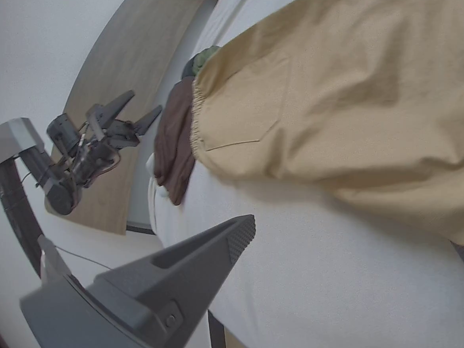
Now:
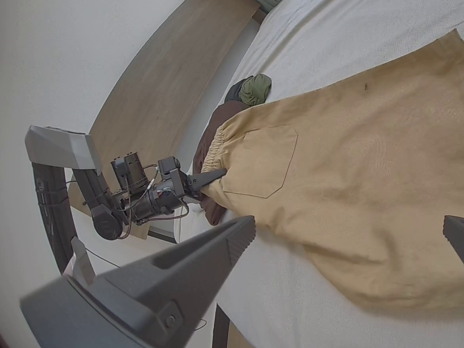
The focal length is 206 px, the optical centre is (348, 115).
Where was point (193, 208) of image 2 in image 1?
[159, 194]
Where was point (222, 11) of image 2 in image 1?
out of view
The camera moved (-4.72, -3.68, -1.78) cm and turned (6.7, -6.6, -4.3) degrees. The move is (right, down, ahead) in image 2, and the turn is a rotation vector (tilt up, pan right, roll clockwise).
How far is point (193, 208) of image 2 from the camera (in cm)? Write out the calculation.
In image 1: (159, 194)
Lens distortion: too large to triangulate
Depth ≈ 48.7 cm
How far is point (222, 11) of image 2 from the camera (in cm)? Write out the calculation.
In image 1: out of view, so can't triangulate
Depth ≈ 105.5 cm
